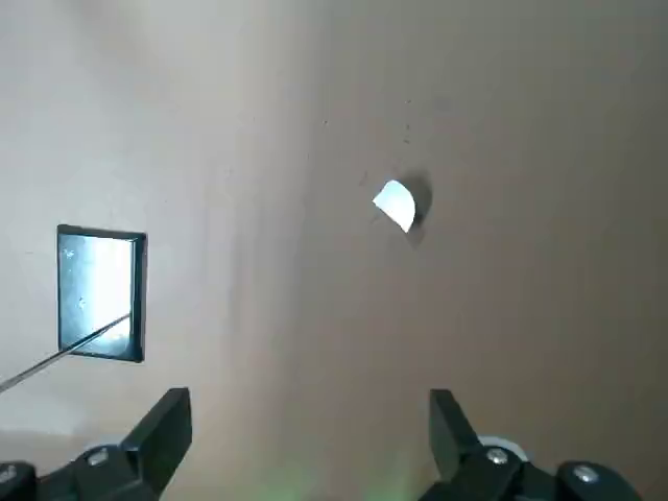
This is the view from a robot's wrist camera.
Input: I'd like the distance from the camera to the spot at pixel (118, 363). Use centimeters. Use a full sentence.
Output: The z-distance from the camera to the spot at pixel (118, 363) is 65.0 centimeters.
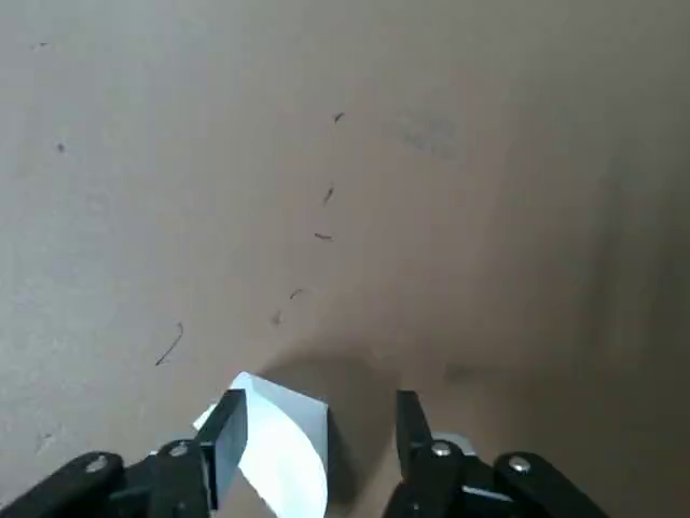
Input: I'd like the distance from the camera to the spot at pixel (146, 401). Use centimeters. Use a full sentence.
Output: The z-distance from the camera to the spot at pixel (146, 401) is 17.9 centimeters.
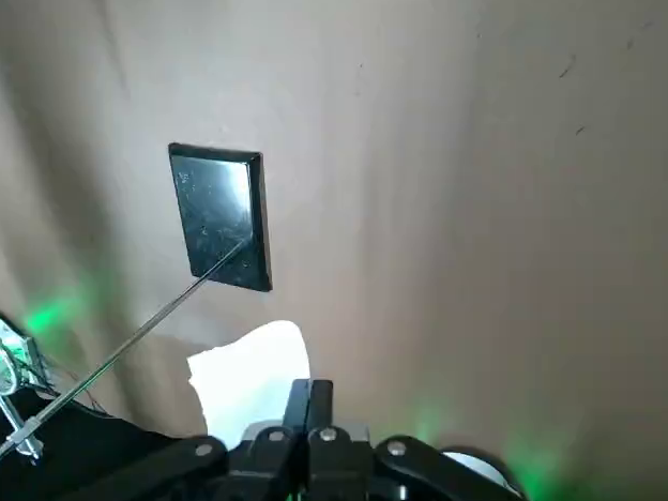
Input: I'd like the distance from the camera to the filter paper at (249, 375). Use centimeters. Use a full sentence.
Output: The z-distance from the camera to the filter paper at (249, 375) is 17.4 centimeters.
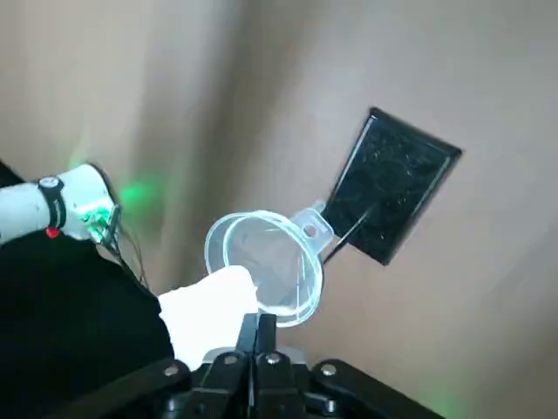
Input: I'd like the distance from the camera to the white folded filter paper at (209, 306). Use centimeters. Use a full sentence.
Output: The z-distance from the camera to the white folded filter paper at (209, 306) is 17.5 centimeters.
